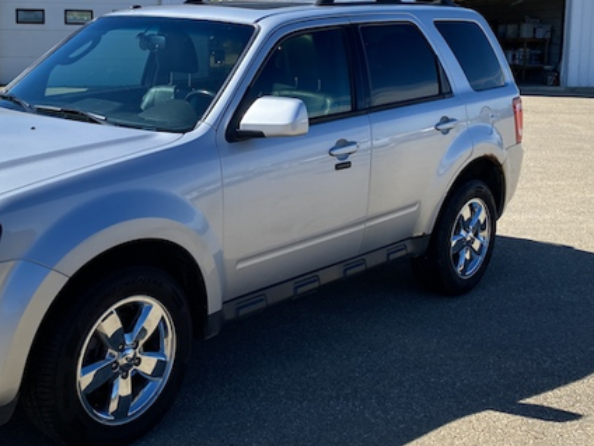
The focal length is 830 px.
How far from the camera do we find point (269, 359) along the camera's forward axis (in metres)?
4.35

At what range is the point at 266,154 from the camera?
3848mm

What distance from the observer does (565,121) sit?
15240 millimetres

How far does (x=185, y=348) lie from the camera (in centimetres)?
360

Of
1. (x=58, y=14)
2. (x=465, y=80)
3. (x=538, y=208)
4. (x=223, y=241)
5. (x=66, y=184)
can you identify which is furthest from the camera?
(x=58, y=14)

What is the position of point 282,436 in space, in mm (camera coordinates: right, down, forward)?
(-68, 891, 3578)

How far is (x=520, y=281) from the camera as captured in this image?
5868mm

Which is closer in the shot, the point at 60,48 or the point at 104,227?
the point at 104,227

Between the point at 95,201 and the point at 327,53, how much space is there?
1.81 m

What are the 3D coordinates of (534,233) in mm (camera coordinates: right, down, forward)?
(1947, 74, 7159)

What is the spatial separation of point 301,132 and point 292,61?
69 centimetres

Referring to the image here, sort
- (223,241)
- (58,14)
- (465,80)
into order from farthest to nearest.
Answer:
(58,14)
(465,80)
(223,241)

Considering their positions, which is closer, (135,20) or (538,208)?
(135,20)

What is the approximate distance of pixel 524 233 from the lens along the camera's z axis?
715 centimetres

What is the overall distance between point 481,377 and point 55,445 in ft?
6.78

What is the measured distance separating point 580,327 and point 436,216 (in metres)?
1.01

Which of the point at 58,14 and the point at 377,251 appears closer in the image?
the point at 377,251

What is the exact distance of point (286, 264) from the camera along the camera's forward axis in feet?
13.5

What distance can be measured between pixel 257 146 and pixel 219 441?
129 cm

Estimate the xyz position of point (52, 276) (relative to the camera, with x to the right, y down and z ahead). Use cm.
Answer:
(-89, 20, 296)

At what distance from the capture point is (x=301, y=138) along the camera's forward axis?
4.07 m

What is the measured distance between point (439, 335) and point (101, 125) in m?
2.23

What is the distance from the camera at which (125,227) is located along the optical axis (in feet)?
10.4
